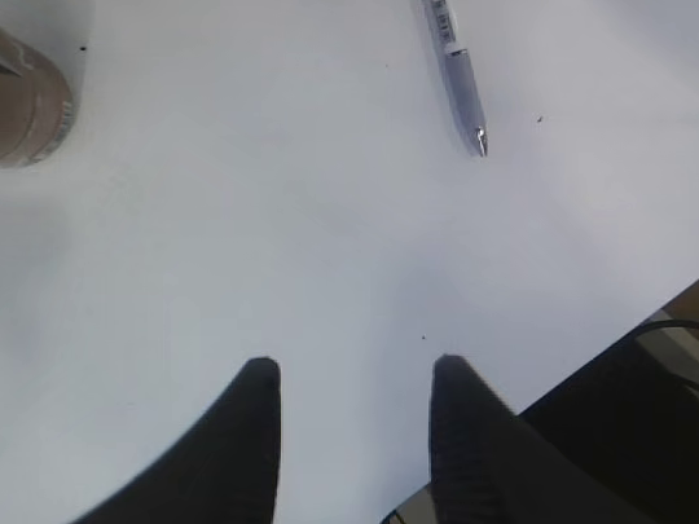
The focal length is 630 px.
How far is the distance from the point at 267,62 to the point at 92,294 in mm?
146

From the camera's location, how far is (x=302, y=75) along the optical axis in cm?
32.1

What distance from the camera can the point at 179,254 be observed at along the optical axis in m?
0.326

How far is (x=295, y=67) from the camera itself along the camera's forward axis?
0.320m

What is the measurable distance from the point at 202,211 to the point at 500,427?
0.840 ft

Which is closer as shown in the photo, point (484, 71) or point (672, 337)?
point (484, 71)

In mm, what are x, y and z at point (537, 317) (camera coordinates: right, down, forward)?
(105, 31, 359)

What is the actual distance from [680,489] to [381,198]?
0.381 metres

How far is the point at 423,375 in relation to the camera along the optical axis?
1.163 feet

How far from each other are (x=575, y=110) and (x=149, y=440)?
286 mm

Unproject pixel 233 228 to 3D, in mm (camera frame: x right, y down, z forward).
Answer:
(-60, -17, 328)

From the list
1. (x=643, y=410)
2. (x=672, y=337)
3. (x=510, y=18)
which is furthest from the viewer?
(x=672, y=337)

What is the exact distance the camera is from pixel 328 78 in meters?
0.323

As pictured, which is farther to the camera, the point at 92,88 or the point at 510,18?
the point at 510,18

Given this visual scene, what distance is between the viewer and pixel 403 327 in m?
0.349

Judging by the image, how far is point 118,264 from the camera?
32.2 centimetres

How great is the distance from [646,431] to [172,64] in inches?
19.79

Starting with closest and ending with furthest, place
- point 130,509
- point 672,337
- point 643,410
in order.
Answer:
point 130,509, point 643,410, point 672,337

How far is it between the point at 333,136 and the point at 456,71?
0.234ft

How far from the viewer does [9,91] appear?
0.231 metres

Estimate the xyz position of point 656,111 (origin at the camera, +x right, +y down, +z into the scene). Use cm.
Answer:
(16.9, -8.3, 35.1)

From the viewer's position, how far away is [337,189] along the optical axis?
33.2cm

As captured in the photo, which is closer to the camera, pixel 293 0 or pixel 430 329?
pixel 293 0
